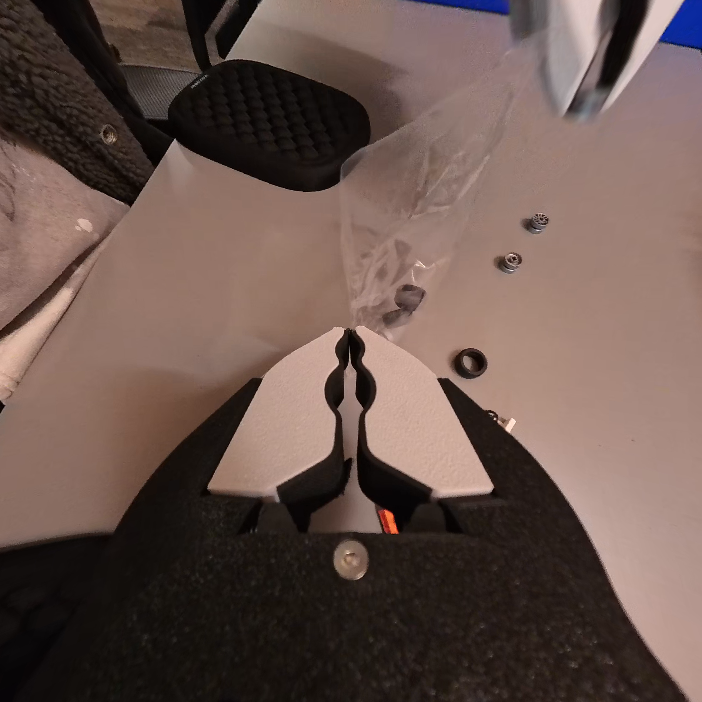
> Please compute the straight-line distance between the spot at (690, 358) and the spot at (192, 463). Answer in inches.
Roughly 13.1 inches.
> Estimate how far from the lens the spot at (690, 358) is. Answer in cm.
It's 22.5 centimetres away.
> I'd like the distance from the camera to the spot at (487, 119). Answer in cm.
31.1 centimetres, roughly.
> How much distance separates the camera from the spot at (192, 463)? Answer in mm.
It's about 69 millimetres away.
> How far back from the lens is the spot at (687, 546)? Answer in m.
The camera is 0.181 metres from the spot at (687, 546).
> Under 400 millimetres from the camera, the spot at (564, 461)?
yes
